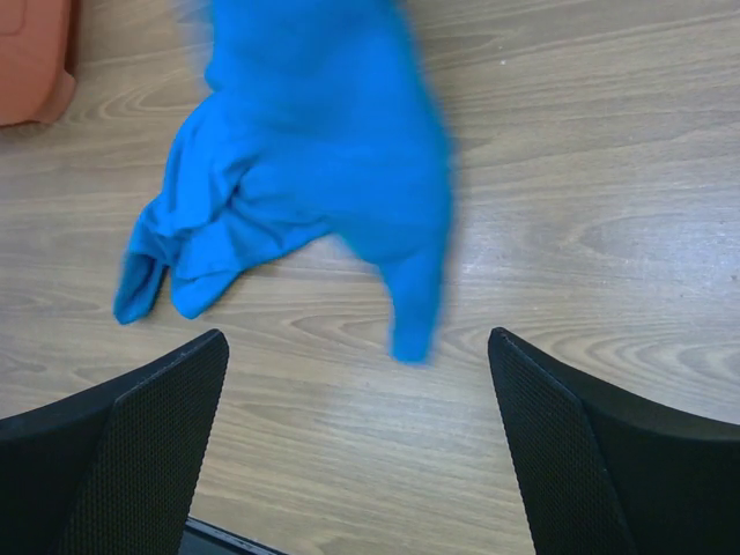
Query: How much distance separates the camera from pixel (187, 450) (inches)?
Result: 4.7
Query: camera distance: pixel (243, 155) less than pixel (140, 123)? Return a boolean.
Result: True
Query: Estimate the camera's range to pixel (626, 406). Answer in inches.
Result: 3.3
